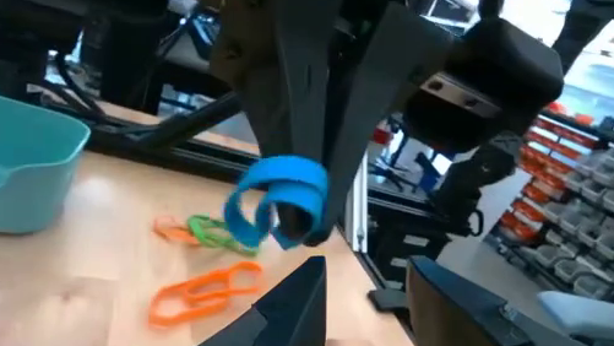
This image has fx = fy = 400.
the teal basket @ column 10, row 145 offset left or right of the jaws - Left: 26 cm
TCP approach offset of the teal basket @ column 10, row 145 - 21 cm
